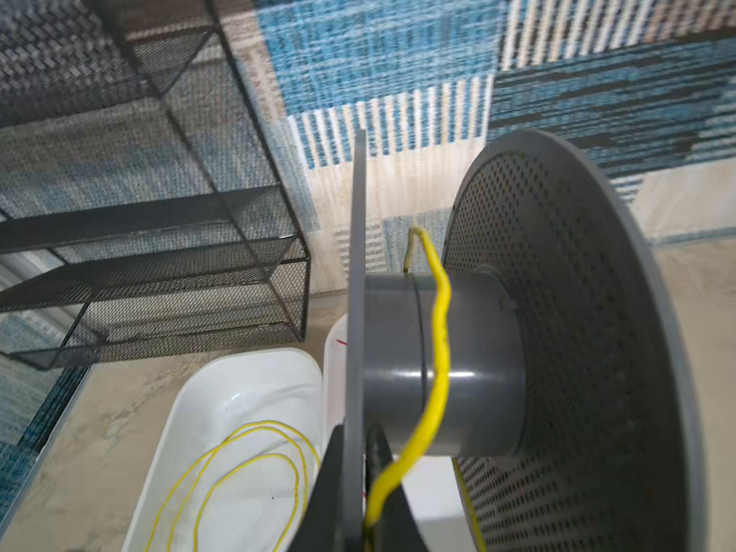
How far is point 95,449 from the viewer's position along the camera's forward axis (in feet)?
1.246

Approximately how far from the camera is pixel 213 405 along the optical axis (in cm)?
36.6

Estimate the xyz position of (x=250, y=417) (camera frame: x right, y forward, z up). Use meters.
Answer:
(-0.140, 0.370, -0.157)

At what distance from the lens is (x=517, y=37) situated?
0.287 meters

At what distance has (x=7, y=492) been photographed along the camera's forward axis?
1.307 ft

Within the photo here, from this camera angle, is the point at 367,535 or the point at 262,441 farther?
the point at 262,441

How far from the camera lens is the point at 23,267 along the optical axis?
40.5 centimetres

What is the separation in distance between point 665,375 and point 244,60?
0.350m

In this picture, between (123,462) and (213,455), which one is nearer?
(213,455)

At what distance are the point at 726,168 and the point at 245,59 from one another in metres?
0.584

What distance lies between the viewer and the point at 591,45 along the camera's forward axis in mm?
296

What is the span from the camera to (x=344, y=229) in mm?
425

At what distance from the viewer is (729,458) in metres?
0.292

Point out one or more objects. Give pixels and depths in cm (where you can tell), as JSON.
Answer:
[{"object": "white tub", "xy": [233, 377], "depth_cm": 36.5}, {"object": "cable", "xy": [437, 344]}, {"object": "hub", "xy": [477, 364]}]

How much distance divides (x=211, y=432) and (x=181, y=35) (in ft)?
1.194

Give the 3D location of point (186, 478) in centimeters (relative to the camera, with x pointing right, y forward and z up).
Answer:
(-18.4, 31.5, -19.2)

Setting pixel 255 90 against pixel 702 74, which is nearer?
pixel 255 90

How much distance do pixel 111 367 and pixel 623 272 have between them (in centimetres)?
60.1
